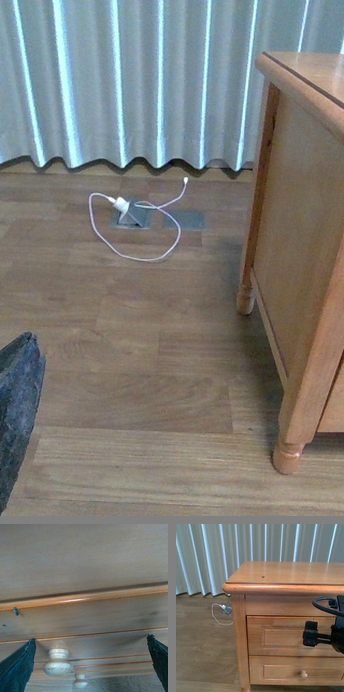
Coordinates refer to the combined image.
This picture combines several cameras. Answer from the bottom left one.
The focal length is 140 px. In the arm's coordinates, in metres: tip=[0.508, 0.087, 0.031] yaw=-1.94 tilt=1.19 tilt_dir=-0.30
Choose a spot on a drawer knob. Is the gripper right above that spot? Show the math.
Drawer knob: pixel (57, 662)
Where the gripper would land: (88, 640)
Error right in the image ≈ -0.026 m
Error up in the image ≈ -0.011 m
Image right, in the arm's axes = (cos(yaw), sin(yaw)) = (cos(-1.94), sin(-1.94)) = (-0.361, -0.933)
Image up, in the arm's axes = (-sin(yaw), cos(yaw)) = (0.933, -0.361)
Move = error right × image right + error up × image up = -0.026 × (-0.361, -0.933) + (-0.011) × (0.933, -0.361) = (-0.001, 0.028) m
New position = tip + move = (0.508, 0.087) + (-0.001, 0.028) = (0.507, 0.115) m
Length of the move = √((-0.001)² + 0.028²) = 0.028 m
Lined up (within 0.02 m)? 0.028 ≥ 0.02, so no
